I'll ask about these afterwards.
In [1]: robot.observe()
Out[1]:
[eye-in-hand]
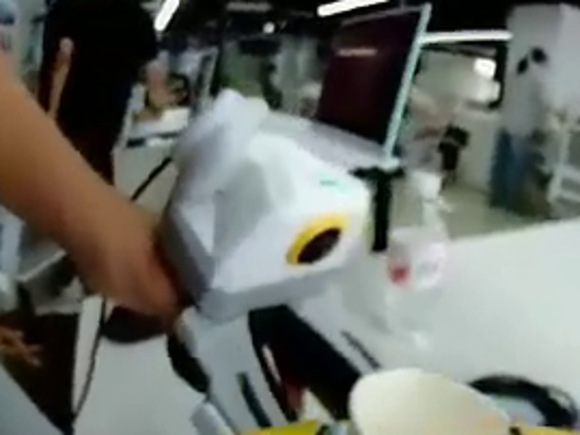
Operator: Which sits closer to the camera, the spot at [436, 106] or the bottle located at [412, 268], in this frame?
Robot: The nearer one is the bottle located at [412, 268].
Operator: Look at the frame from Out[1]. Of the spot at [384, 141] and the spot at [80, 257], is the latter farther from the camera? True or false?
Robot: False.
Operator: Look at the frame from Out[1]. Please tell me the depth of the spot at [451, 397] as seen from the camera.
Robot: The camera is 165 mm from the spot at [451, 397].
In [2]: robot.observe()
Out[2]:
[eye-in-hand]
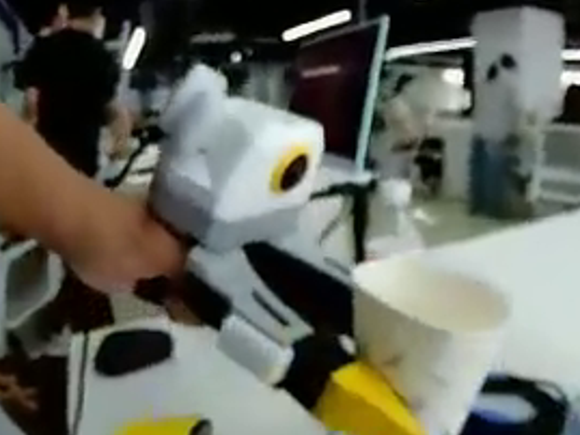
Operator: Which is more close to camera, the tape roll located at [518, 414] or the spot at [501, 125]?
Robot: The tape roll located at [518, 414] is nearer the lens.
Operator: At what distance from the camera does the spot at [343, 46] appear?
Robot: The camera is 740 mm from the spot at [343, 46].
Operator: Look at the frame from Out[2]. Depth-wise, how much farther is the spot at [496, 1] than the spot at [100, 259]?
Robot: Looks like 4644 mm.
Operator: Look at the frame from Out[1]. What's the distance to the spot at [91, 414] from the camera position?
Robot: The spot at [91, 414] sits about 359 mm away.
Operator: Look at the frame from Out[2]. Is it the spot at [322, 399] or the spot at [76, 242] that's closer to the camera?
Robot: The spot at [322, 399], it seems.
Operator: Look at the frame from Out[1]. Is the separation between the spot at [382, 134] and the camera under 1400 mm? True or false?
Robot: True.
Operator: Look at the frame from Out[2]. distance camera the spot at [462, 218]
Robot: Approximately 3570 mm.
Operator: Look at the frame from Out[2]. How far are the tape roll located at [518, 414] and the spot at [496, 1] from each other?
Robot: About 5892 mm apart.
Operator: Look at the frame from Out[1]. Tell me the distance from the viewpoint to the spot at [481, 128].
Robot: 4015 mm from the camera.
